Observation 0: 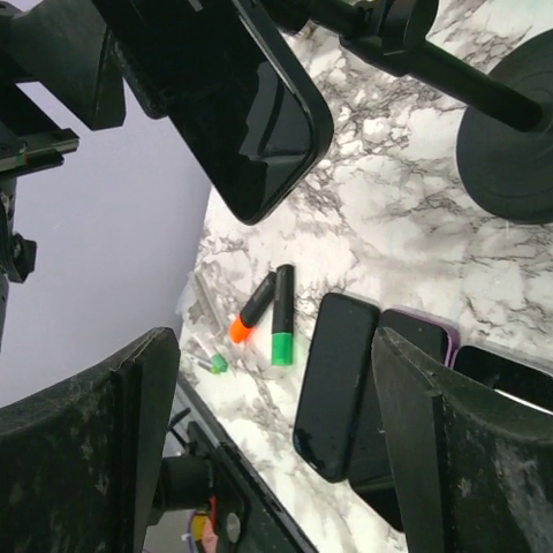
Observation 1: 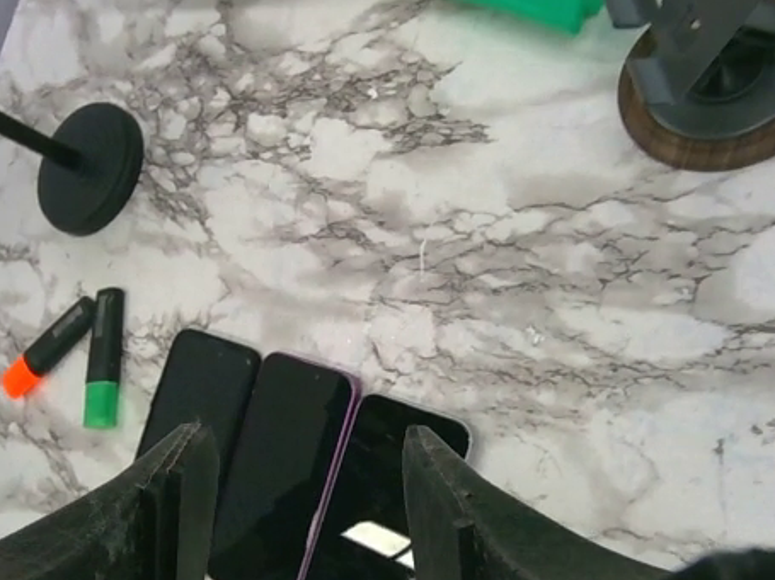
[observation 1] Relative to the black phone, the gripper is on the right.
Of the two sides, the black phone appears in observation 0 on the right.
